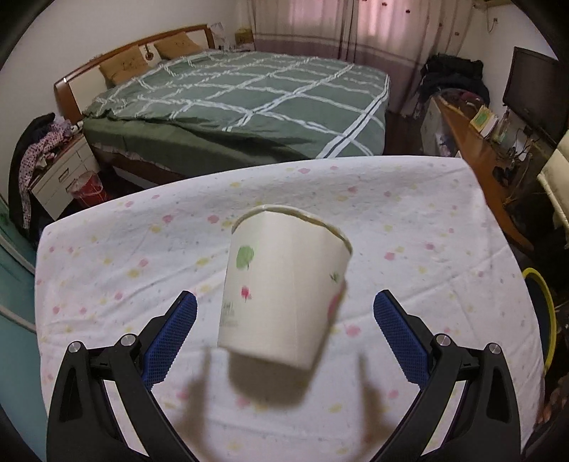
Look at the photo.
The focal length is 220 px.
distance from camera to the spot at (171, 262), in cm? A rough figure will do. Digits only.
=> 16
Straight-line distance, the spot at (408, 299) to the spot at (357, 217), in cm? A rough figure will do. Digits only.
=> 9
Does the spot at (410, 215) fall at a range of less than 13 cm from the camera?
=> no
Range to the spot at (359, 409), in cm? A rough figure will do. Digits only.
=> 11
